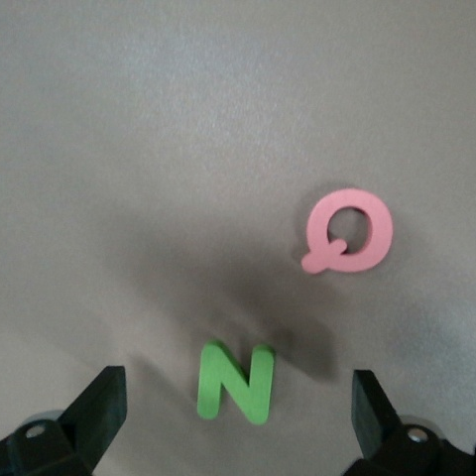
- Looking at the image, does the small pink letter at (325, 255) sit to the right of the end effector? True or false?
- True
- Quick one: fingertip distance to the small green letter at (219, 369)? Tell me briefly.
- The distance from the fingertips to the small green letter at (219, 369) is 17 mm.
